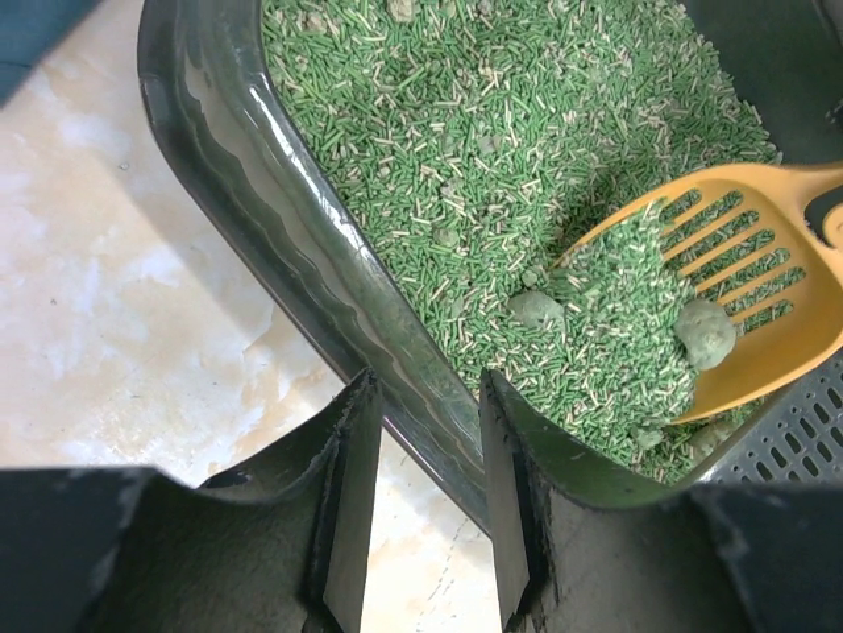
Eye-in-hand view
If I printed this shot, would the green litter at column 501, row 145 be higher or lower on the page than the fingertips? The green litter at column 501, row 145 is higher in the shot.
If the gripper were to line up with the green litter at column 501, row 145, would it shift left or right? Right, that's it.
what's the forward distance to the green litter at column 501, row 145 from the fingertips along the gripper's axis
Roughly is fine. Still 12cm.
